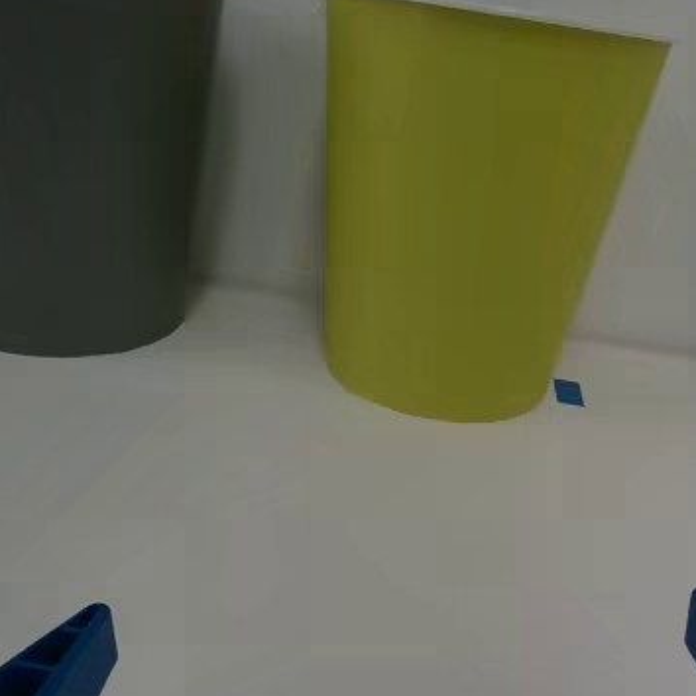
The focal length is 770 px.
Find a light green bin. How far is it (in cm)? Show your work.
Location: (466, 205)
Endpoints: (435, 420), (499, 14)
Span in pixels = √((499 - 435)² + (420 - 14)²) = 411 px
Physical span ≈ 22.8 cm
Depth = focal length · physical span / span in pixels = 770 · 22.8 / 411 = 42.7 cm
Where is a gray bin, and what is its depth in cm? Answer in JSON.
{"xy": [71, 136], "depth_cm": 41.3}
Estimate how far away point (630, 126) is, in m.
0.407
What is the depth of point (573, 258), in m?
0.443
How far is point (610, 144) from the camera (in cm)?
40.3
